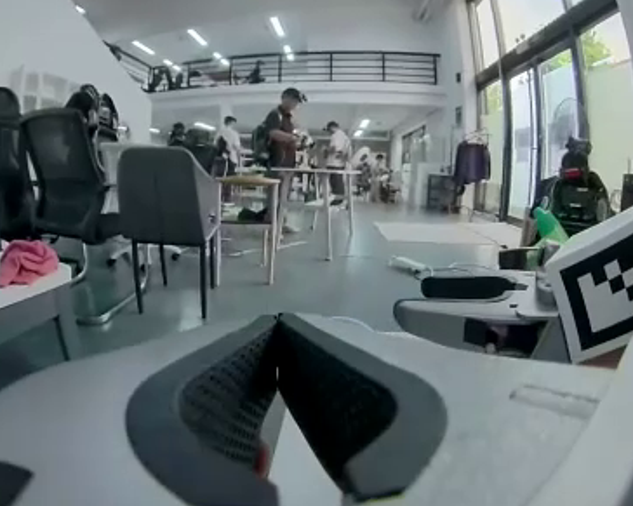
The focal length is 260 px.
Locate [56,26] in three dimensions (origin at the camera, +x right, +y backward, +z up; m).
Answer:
(-3.190, -1.449, 2.561)

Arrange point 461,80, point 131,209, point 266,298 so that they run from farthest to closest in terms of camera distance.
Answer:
point 461,80 → point 266,298 → point 131,209

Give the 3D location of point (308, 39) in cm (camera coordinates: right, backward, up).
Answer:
(-3.8, -470.1, 482.9)

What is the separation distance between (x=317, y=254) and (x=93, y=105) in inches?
101.72

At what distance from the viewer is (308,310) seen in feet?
4.819

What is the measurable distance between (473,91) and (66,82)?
21.533 feet

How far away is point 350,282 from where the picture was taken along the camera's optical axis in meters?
1.842

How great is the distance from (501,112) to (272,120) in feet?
12.495

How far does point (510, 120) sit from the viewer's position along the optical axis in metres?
3.335

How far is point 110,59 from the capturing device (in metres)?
2.525

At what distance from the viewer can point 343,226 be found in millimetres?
3489

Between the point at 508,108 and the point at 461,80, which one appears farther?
the point at 461,80

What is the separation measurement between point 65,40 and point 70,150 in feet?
10.271

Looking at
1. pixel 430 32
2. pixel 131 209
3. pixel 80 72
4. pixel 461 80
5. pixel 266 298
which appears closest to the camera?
pixel 131 209

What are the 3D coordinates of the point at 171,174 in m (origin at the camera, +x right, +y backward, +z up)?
(-0.561, -0.883, 0.283)

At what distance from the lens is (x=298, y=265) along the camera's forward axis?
208.7 centimetres

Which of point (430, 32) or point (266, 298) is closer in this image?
point (266, 298)

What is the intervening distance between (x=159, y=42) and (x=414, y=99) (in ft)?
22.185

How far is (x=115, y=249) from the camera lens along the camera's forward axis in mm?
1805

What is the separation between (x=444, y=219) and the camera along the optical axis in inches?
163.19

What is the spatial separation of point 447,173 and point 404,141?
1362 millimetres

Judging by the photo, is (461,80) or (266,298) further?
(461,80)

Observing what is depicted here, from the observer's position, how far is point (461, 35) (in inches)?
141.59
